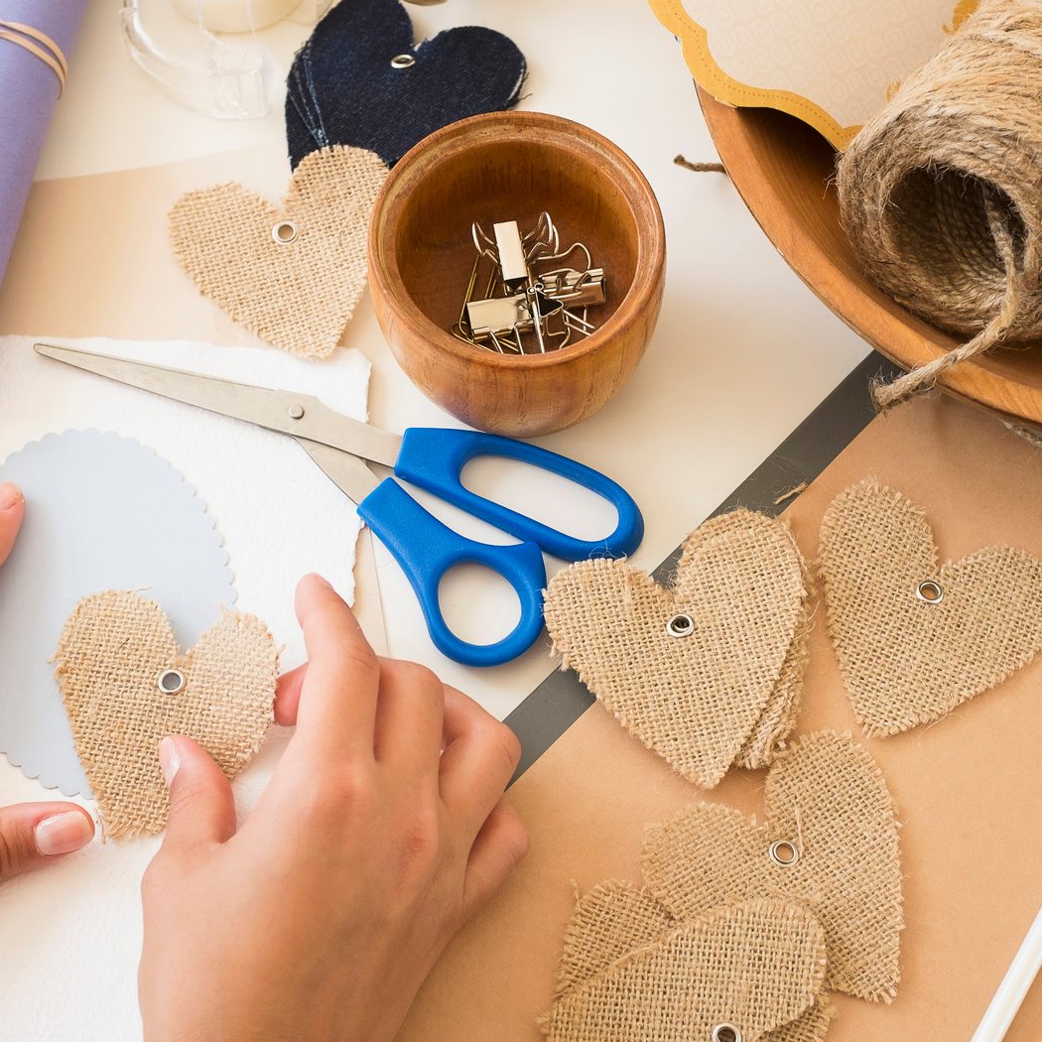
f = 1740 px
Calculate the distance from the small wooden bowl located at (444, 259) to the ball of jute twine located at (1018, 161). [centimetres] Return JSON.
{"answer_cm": 18.0}

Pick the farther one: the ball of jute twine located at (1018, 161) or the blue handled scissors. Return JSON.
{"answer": "blue handled scissors"}

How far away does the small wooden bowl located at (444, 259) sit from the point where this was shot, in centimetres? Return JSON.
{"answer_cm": 54.6}

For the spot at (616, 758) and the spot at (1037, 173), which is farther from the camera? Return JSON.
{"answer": "spot at (616, 758)"}

